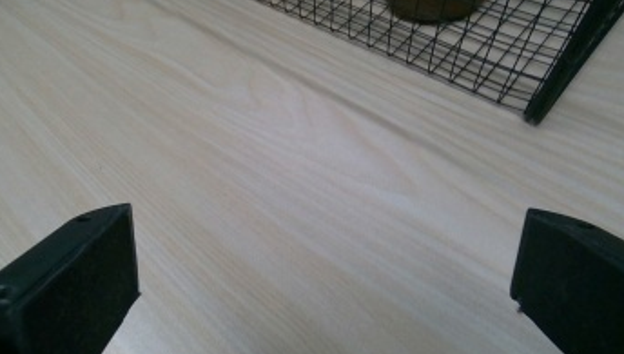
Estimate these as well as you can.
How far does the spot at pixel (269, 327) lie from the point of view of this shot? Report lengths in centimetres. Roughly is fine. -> Approx. 15 cm
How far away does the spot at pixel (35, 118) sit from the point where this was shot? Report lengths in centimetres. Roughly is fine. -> Approx. 23 cm
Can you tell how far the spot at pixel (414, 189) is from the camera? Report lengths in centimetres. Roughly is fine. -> Approx. 18 cm
